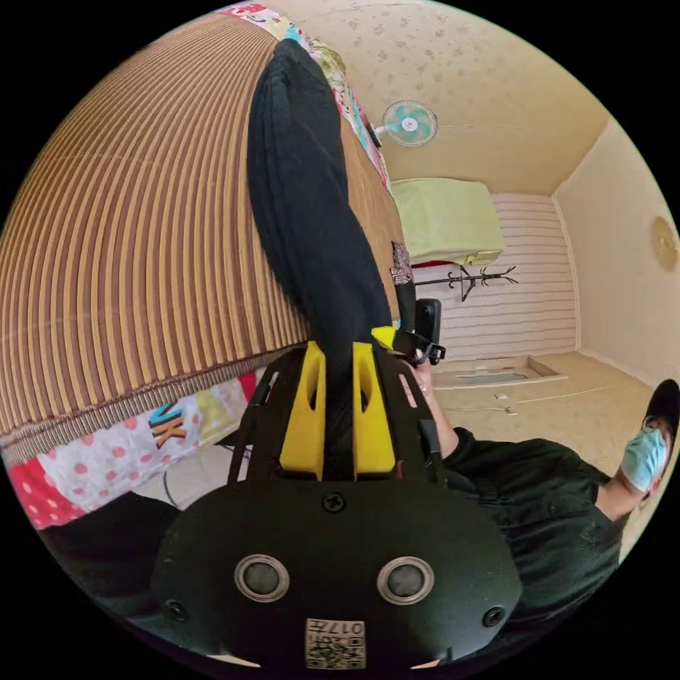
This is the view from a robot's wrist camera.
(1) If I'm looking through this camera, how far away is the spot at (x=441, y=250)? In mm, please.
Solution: 1778 millimeters
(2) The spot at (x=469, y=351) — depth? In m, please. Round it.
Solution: 2.36 meters
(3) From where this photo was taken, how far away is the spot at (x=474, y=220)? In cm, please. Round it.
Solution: 159 centimeters
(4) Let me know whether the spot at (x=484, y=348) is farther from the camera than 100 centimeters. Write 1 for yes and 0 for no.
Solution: 1
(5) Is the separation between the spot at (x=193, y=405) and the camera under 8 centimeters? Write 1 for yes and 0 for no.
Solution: 0
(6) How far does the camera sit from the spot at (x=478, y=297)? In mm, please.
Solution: 2108 millimeters
